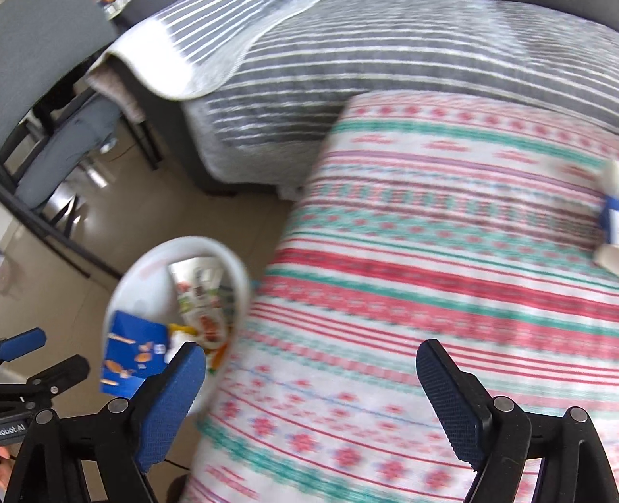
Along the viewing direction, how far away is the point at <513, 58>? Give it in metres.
0.23 metres
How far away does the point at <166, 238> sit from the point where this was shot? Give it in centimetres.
83 centimetres
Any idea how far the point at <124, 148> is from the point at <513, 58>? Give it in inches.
71 inches
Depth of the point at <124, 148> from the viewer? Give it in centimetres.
134 centimetres
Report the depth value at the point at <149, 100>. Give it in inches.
19 inches
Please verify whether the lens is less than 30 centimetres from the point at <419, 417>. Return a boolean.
true
